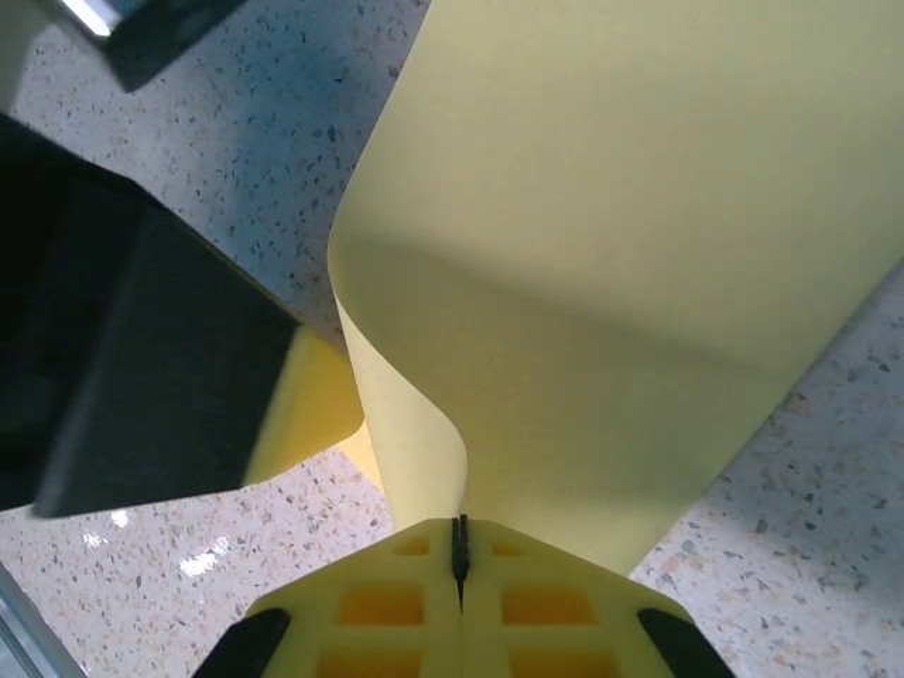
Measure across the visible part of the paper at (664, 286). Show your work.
True size ≈ 13.1 cm
Opposite edges: (335, 286), (873, 286)
Apparent size = 873 - 335 = 538 px
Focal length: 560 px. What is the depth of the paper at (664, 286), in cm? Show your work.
Depth = focal length × true size / apparent size = 560 × 13.1 / 538 = 13.6 cm
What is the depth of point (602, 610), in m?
0.062
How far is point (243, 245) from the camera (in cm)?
18.9
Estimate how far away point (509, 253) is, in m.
0.141
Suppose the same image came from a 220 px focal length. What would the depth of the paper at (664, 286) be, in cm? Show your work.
Depth = focal length × true size / apparent size = 220 × 13.1 / 538 = 5.4 cm
